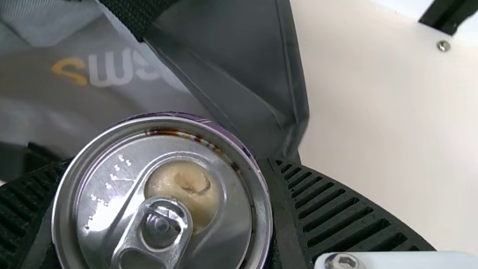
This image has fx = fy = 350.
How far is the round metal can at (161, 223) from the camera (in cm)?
8.5
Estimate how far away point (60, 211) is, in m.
0.084
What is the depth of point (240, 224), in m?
0.085
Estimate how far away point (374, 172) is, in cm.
34.2
